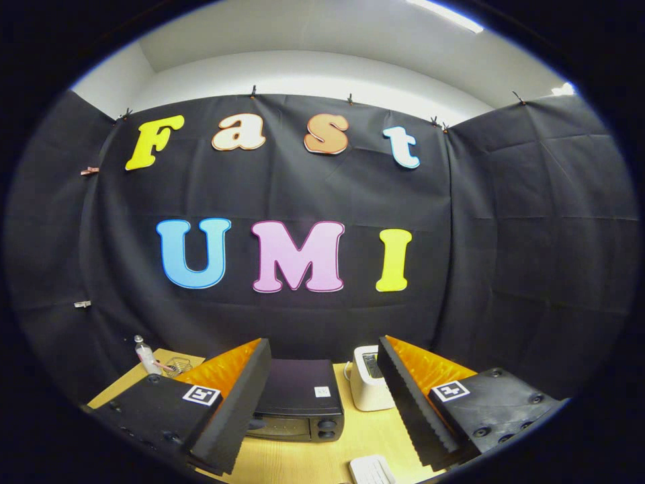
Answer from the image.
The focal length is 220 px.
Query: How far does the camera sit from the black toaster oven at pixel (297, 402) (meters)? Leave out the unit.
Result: 0.295
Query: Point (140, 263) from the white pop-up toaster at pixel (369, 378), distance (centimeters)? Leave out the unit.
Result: 94.3
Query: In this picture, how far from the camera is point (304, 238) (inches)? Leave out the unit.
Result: 32.8
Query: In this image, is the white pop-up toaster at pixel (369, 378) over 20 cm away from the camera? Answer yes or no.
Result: yes
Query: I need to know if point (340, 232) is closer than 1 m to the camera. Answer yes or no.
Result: yes
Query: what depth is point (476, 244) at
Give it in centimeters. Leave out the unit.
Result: 84.0
